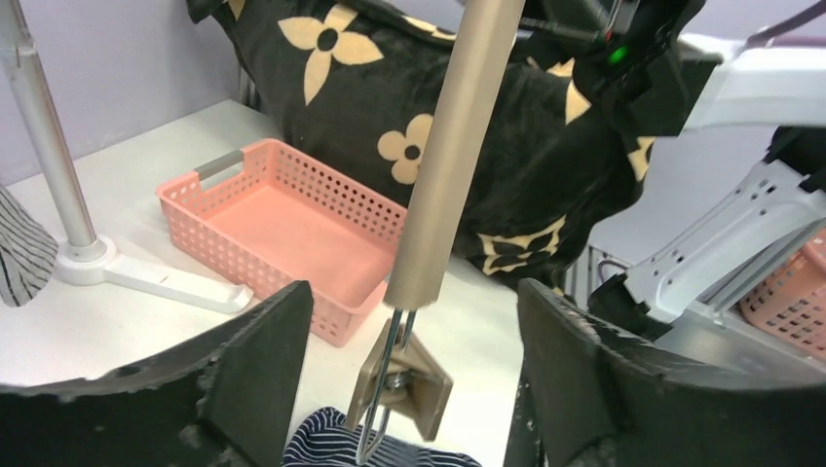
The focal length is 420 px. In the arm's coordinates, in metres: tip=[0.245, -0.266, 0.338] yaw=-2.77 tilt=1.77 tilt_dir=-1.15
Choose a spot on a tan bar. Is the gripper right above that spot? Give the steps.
Tan bar: pixel (489, 26)
Going straight down, the gripper lands at: (414, 287)
Offset right in the picture ≈ 0.001 m
Offset up in the picture ≈ 0.025 m
Picture right, in the arm's axes = (cos(yaw), sin(yaw)) = (cos(-2.77), sin(-2.77)) = (-0.932, -0.363)
Picture up, in the arm's axes = (-sin(yaw), cos(yaw)) = (0.363, -0.932)
Move = offset right × picture right + offset up × picture up = 0.001 × (-0.932, -0.363) + 0.025 × (0.363, -0.932) = (0.008, -0.024) m
New position = tip + move = (0.245, -0.266) + (0.008, -0.024) = (0.253, -0.290) m
Distance to move = √(0.008² + (-0.024)²) = 0.025 m
Lined up (within 0.02 m)? 0.025 ≥ 0.02, so no
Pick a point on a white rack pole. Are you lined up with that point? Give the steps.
White rack pole: pixel (50, 156)
Going straight down, the gripper lands at: (414, 287)
Offset right in the picture ≈ -0.302 m
Offset up in the picture ≈ 0.237 m
Picture right, in the arm's axes = (cos(yaw), sin(yaw)) = (cos(-2.77), sin(-2.77)) = (-0.932, -0.363)
Picture up, in the arm's axes = (-sin(yaw), cos(yaw)) = (0.363, -0.932)
Move = offset right × picture right + offset up × picture up = -0.302 × (-0.932, -0.363) + 0.237 × (0.363, -0.932) = (0.367, -0.111) m
New position = tip + move = (0.245, -0.266) + (0.367, -0.111) = (0.612, -0.377) m
Distance to move = √(0.367² + (-0.111)²) = 0.383 m
Lined up (within 0.02 m)? 0.383 ≥ 0.02, so no
